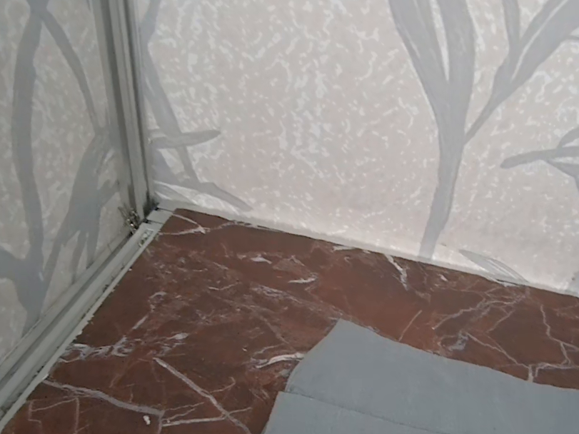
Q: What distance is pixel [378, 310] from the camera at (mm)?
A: 519
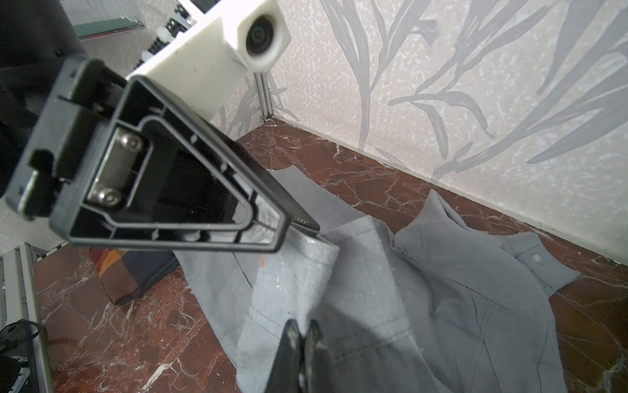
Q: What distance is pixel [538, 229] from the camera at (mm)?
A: 465
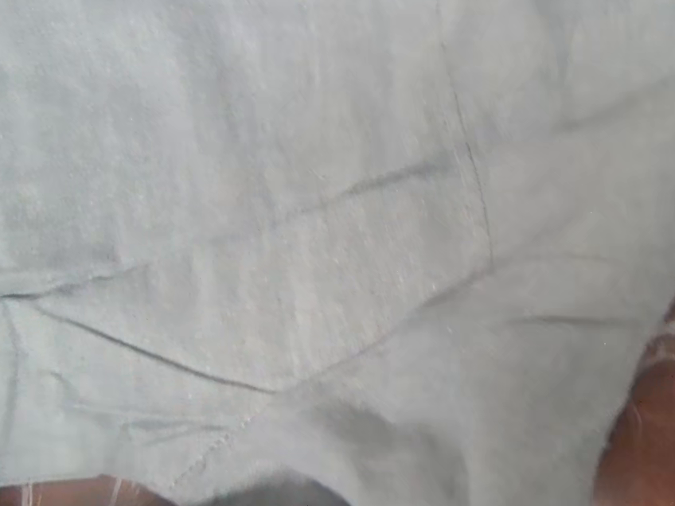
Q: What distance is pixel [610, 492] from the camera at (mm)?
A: 174
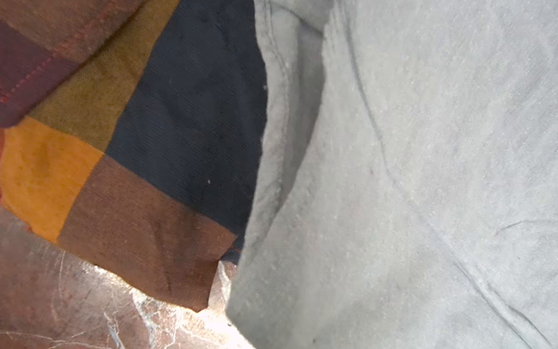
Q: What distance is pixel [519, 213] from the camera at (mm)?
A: 180
